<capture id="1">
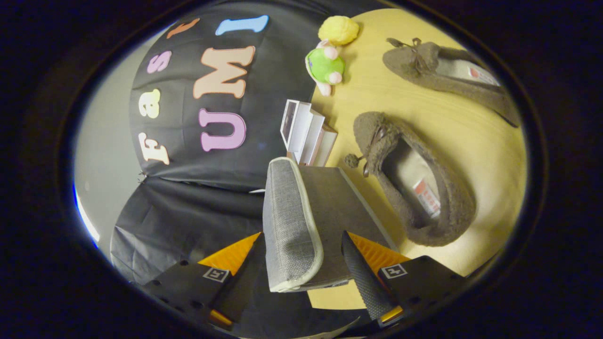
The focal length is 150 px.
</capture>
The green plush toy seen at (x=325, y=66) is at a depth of 31.7 cm.
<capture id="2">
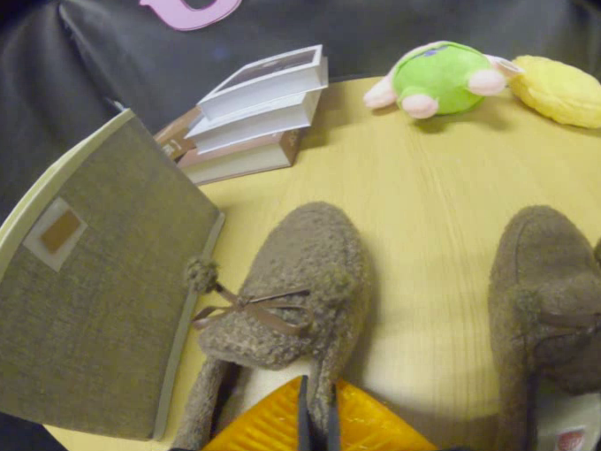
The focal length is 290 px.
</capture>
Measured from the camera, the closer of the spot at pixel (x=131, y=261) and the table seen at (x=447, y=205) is the spot at pixel (x=131, y=261).
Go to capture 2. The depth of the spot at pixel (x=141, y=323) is 19.0 cm.
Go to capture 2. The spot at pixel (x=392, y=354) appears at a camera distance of 16.1 cm.
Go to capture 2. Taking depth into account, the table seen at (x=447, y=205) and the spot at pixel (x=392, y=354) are 15.1 cm apart.
